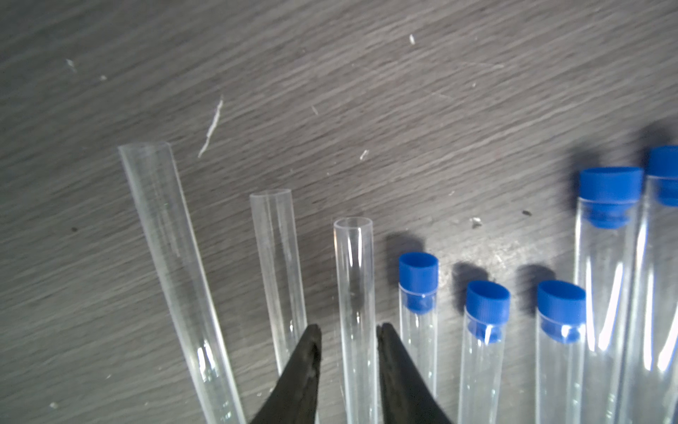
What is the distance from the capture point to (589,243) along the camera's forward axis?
0.323ft

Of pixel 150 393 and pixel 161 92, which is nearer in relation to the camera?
pixel 161 92

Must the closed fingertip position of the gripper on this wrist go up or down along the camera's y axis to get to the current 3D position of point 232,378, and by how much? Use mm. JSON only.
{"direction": "down", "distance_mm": 27}

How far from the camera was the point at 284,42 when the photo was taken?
87 mm

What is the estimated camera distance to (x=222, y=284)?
10.5 centimetres

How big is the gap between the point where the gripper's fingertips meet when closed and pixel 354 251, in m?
0.03

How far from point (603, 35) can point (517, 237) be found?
0.07m

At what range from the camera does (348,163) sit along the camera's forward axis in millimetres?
95

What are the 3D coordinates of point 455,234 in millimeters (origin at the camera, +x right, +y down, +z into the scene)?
(47, 11, 99)

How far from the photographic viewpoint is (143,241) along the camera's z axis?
0.10 meters

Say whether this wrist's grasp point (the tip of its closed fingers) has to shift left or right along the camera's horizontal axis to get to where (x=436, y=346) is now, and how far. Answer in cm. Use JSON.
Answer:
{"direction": "right", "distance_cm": 4.4}

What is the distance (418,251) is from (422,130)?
0.05 meters

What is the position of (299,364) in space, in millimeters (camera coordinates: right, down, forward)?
(-13, 46, 74)

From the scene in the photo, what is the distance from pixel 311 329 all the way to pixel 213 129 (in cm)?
8.2

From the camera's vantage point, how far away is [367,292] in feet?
0.34

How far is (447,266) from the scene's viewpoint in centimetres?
10.2

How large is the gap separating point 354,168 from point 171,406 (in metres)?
0.14

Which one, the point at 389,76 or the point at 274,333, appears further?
the point at 274,333

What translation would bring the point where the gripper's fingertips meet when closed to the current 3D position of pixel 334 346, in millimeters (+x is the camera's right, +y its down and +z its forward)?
(-4, 10, 15)

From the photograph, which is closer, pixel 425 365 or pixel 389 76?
pixel 389 76

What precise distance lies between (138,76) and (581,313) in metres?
0.19

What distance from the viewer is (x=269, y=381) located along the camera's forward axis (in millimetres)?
114

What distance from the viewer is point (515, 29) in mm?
85

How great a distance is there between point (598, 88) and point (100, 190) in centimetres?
20.0

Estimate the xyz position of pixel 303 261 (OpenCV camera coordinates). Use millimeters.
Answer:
(-16, 23, 103)
